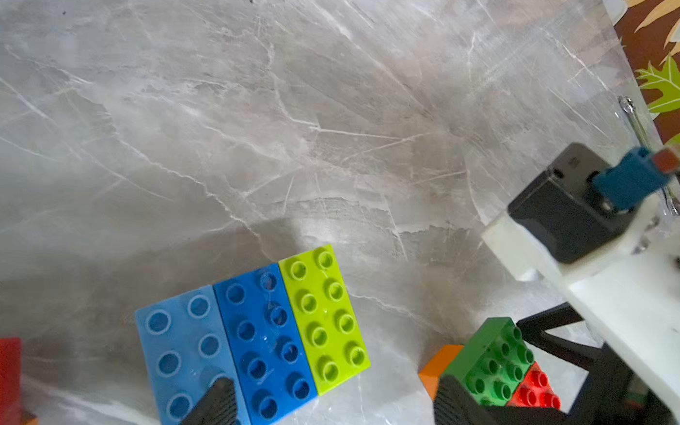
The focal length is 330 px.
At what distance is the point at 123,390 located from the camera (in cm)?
15.4

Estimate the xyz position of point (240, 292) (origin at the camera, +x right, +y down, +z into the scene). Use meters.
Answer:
(-0.046, 0.035, 0.151)

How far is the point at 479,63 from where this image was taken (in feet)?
1.187

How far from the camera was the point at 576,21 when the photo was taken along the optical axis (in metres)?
0.514

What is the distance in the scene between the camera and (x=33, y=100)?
0.168m

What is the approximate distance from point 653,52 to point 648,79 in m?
0.042

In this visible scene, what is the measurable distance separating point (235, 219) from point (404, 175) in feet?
0.460

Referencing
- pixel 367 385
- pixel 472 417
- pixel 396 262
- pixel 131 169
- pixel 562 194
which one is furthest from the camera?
pixel 396 262

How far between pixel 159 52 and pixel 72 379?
17.7cm

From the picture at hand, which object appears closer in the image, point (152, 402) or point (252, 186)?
point (152, 402)

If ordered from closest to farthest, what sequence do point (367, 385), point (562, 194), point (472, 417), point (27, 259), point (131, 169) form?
point (472, 417) → point (562, 194) → point (27, 259) → point (131, 169) → point (367, 385)

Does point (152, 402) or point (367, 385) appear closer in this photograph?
point (152, 402)

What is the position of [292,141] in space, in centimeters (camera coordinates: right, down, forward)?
(-3.4, -4.7, 23.0)

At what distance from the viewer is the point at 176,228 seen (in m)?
0.183

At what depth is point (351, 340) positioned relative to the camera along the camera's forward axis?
0.556ft

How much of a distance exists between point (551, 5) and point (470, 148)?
345 millimetres

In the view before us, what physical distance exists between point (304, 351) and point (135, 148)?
0.141 metres

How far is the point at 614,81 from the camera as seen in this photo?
1.698ft

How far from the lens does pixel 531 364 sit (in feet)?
0.722

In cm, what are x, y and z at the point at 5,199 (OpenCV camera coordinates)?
(-15.9, -0.6, 15.3)

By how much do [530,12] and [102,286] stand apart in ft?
1.841

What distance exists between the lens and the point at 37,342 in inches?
5.70
